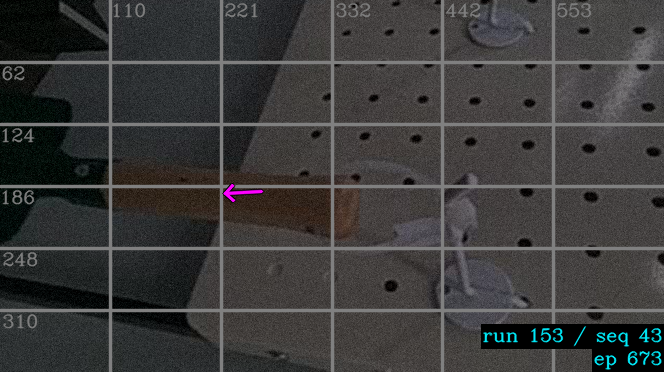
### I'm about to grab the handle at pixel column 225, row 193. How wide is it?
0.6 in.

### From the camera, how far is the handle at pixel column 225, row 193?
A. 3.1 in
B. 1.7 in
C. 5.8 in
C.

